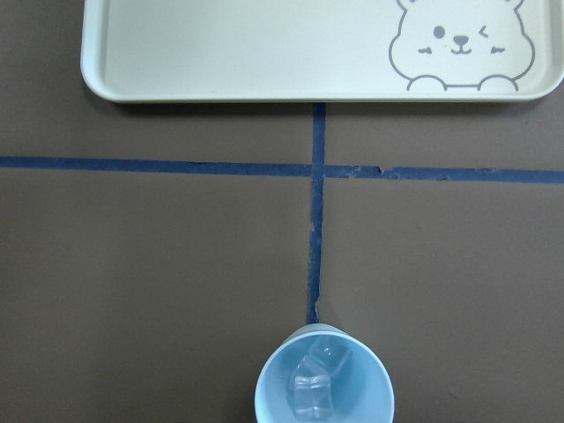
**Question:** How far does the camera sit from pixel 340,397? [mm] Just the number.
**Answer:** 285

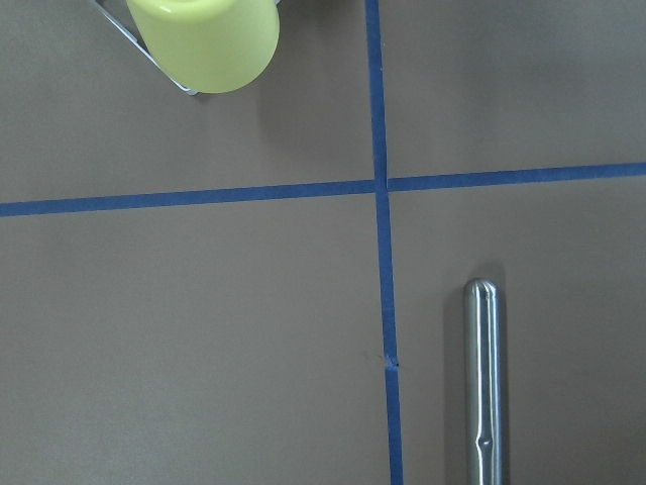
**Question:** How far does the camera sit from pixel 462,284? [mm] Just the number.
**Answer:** 353

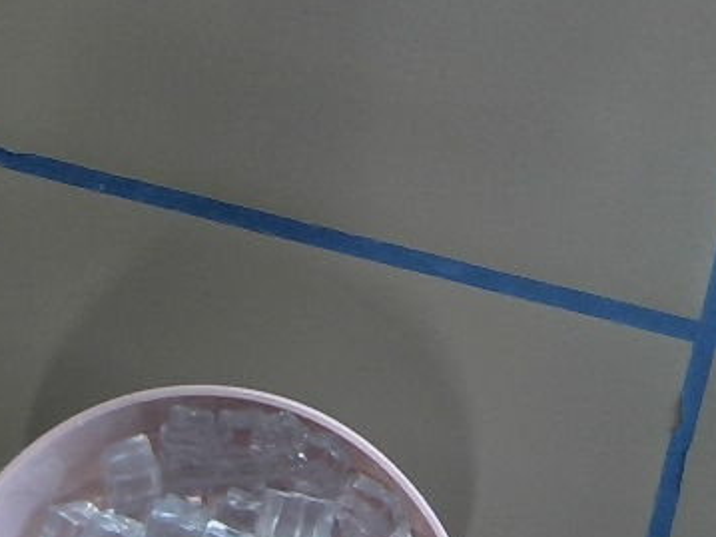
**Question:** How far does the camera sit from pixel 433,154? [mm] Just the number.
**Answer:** 429

